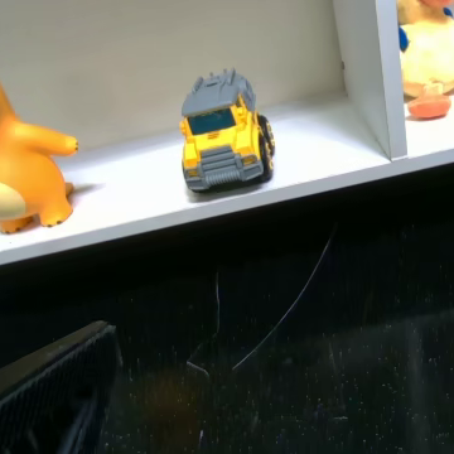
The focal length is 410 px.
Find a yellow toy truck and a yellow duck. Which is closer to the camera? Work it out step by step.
Yellow toy truck: pixel (228, 150), depth ≈ 28.1 cm
Yellow duck: pixel (436, 69), depth ≈ 33.6 cm
Compare the depths: 28.1 < 33.6
Answer: yellow toy truck
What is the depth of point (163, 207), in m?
0.31
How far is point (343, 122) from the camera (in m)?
0.37
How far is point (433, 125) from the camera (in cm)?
32.1
